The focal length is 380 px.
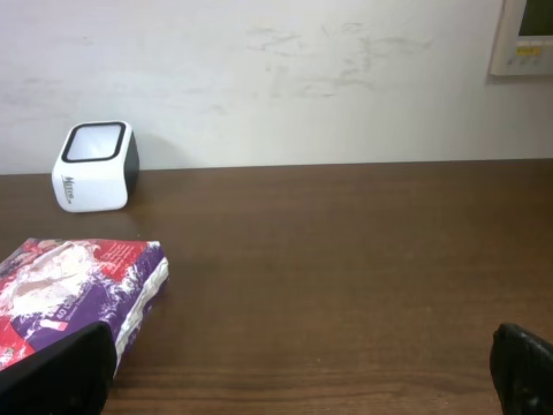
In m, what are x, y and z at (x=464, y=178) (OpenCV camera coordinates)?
(0.294, -0.046, 0.564)

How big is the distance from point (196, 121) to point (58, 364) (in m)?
0.553

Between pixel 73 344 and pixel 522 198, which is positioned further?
pixel 522 198

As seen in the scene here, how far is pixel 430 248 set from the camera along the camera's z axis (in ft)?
1.349

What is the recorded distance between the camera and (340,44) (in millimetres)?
538

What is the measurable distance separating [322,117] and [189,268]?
0.327 metres

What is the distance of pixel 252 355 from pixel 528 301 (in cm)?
25.7

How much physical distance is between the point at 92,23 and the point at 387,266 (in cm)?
51.0

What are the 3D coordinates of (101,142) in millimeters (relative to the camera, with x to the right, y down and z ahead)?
(-242, -91, 533)

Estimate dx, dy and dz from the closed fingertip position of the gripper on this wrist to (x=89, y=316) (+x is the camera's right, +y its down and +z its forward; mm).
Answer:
(-139, 43, 179)

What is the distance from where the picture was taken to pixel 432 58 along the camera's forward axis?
0.546 m

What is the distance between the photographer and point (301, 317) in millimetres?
331

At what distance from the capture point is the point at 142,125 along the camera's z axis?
0.602m

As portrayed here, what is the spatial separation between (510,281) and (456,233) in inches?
3.56

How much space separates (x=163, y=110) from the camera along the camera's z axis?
0.590m

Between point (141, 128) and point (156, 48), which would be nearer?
point (156, 48)

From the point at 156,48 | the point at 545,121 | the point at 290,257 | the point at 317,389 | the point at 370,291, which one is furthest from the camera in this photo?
the point at 545,121

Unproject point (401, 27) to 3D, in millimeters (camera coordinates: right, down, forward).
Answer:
(181, -260, 526)

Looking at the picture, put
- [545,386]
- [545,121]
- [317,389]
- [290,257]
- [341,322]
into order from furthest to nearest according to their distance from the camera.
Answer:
[545,121] > [290,257] > [341,322] > [317,389] > [545,386]

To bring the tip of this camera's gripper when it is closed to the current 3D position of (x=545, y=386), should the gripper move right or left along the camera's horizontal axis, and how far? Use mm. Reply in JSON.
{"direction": "right", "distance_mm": 48}

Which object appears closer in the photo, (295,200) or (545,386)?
(545,386)

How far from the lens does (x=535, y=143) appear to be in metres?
0.612

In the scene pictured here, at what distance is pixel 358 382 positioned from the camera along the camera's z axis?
0.271m

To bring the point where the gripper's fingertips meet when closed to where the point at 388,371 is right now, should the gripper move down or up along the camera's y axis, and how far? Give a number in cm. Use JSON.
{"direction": "down", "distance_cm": 9.0}

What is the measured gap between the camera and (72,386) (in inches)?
3.22

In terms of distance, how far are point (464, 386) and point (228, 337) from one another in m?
0.186

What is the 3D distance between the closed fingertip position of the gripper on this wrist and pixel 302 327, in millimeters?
236
